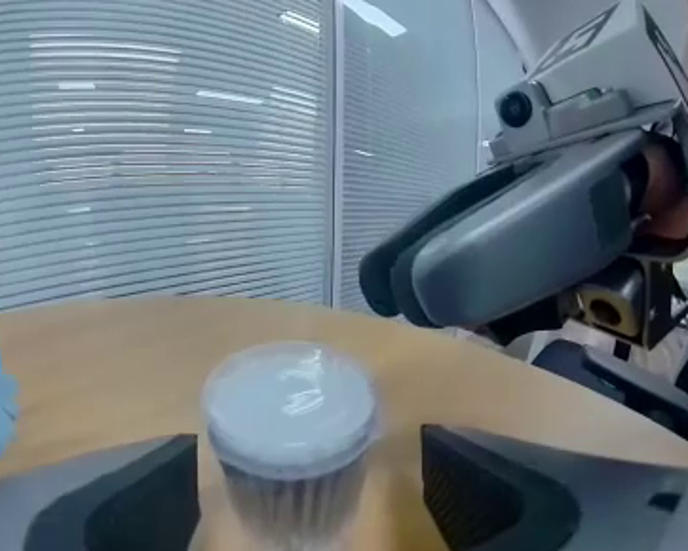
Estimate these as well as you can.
| closer to camera (the point at (x=498, y=84) vs the point at (x=50, y=266)) | point at (x=50, y=266) |
| relative depth the point at (x=483, y=90) wrt the point at (x=477, y=282) (cm) | 140.6 |
| the point at (x=126, y=337) z distance from camera (cm) | 26.0 |
| depth of the point at (x=95, y=137) (cm) | 39.2 |
| depth to the point at (x=375, y=479) (cm) | 13.3 |
| range the point at (x=50, y=266) to the point at (x=126, y=337) (cm) | 33.9 |
| 3D distance between the point at (x=375, y=479) and the point at (x=483, y=90) (cm) | 198.5 |
